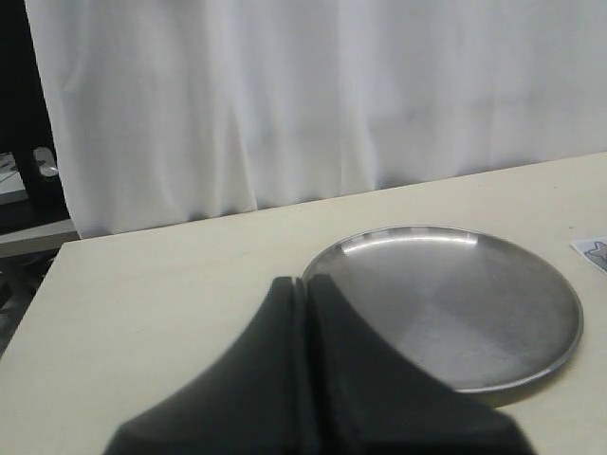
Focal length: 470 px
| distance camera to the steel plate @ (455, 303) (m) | 0.439 |
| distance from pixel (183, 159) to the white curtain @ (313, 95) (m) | 0.200 |
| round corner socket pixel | Not visible. |
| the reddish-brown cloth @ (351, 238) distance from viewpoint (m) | No reddish-brown cloth in this image. |
